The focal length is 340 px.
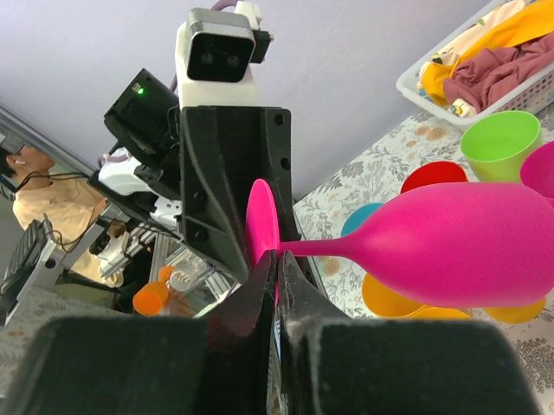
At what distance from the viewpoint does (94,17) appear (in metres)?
0.621

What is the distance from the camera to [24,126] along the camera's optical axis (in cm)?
70.0

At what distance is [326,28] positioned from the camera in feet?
2.321

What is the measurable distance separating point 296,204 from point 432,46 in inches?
19.08

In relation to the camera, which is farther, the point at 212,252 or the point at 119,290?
the point at 119,290

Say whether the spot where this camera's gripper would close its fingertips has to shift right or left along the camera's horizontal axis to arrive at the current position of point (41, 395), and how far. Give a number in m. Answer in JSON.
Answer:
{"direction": "left", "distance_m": 0.021}

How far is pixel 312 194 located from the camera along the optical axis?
33.89 inches

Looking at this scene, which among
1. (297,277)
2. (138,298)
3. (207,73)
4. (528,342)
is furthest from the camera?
(138,298)

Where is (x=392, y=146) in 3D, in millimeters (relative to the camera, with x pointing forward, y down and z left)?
(771, -148, -257)

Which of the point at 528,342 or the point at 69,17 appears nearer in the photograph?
the point at 528,342

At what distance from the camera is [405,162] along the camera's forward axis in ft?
2.346

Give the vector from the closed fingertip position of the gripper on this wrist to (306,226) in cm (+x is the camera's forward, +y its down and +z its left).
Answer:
(64.9, 1.6, -6.4)

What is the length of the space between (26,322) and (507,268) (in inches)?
96.71

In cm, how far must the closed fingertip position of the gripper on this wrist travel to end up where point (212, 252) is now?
10.0

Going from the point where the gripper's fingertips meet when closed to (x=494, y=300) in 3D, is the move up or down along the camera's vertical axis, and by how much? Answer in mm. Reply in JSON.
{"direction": "down", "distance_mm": 27}

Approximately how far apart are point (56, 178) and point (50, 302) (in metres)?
1.768

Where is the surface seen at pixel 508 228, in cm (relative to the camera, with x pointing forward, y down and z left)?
(17.1, 0.9, -11.6)

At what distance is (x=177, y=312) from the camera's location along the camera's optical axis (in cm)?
94.9

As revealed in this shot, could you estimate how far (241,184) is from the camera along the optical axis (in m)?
0.232

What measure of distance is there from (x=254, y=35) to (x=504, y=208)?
0.601ft

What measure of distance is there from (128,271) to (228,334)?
1.680 m

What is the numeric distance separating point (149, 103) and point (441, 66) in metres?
0.560

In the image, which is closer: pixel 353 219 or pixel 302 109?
pixel 353 219

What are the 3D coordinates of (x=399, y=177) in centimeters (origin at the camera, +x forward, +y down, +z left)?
(70.1, -7.0, -24.7)

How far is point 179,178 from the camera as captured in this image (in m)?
0.357

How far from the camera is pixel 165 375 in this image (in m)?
0.031

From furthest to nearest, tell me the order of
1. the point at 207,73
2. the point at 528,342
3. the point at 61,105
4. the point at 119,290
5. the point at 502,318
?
1. the point at 119,290
2. the point at 61,105
3. the point at 502,318
4. the point at 528,342
5. the point at 207,73
